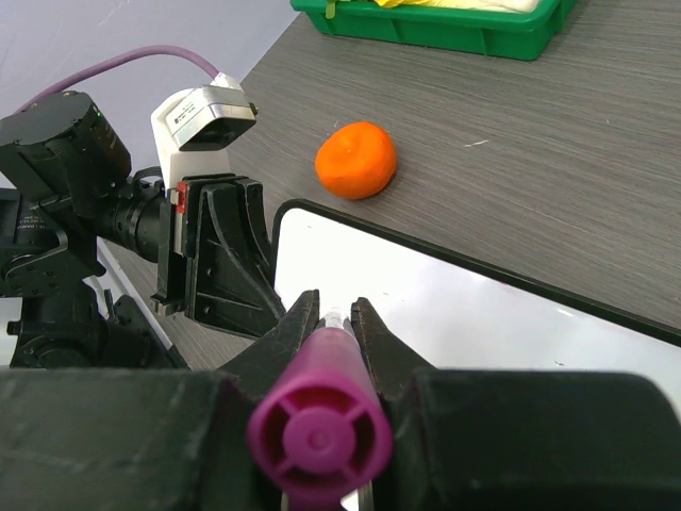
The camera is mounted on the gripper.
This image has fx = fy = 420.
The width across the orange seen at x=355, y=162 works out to 8 cm.
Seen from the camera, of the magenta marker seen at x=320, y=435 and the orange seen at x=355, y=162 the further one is the orange.
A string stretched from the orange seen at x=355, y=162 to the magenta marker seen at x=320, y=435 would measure 37 cm.
